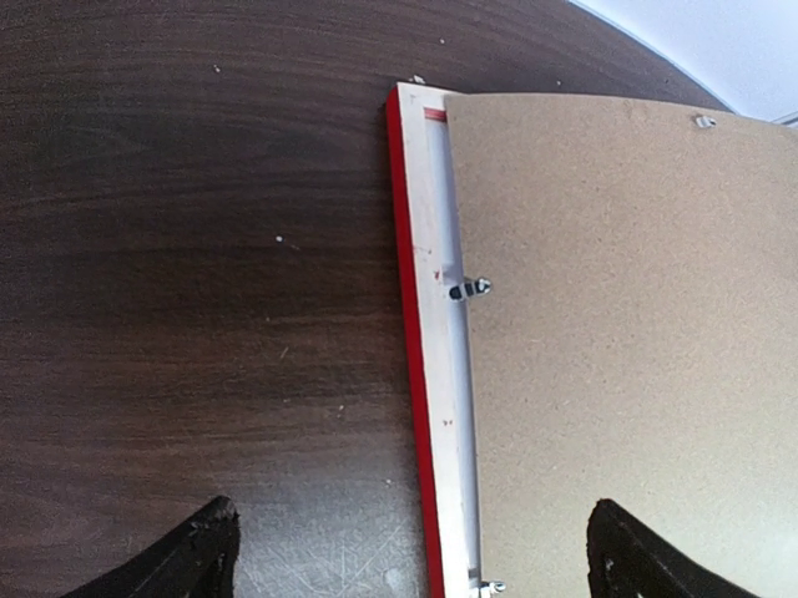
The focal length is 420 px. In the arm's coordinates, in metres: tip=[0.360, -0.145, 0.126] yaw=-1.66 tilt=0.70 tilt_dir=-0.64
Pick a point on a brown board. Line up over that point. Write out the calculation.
Brown board: at (630, 231)
Going straight down, the gripper lands at: (319, 450)
Gap right in the image ≈ 0.144 m
Gap up in the image ≈ 0.111 m
Image right, in the arm's axes = (cos(yaw), sin(yaw)) = (cos(-1.66), sin(-1.66)) = (-0.089, -0.996)
Image up, in the arm's axes = (-sin(yaw), cos(yaw)) = (0.996, -0.089)
Move = gap right × image right + gap up × image up = 0.144 × (-0.089, -0.996) + 0.111 × (0.996, -0.089) = (0.098, -0.153) m
New position = tip + move = (0.360, -0.145) + (0.098, -0.153) = (0.458, -0.298) m
Distance to move = √(0.098² + (-0.153)²) = 0.182 m
Already lined up (within 0.02 m)? 0.182 ≥ 0.02, so no
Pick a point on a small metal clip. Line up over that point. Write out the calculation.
Small metal clip: at (478, 287)
Going straight down, the gripper lands at: (319, 450)
Gap right in the image ≈ 0.072 m
Gap up in the image ≈ 0.083 m
Image right, in the arm's axes = (cos(yaw), sin(yaw)) = (cos(-1.66), sin(-1.66)) = (-0.089, -0.996)
Image up, in the arm's axes = (-sin(yaw), cos(yaw)) = (0.996, -0.089)
Move = gap right × image right + gap up × image up = 0.072 × (-0.089, -0.996) + 0.083 × (0.996, -0.089) = (0.076, -0.079) m
New position = tip + move = (0.360, -0.145) + (0.076, -0.079) = (0.436, -0.224) m
Distance to move = √(0.076² + (-0.079)²) = 0.110 m
Already lined up (within 0.02 m)? 0.110 ≥ 0.02, so no
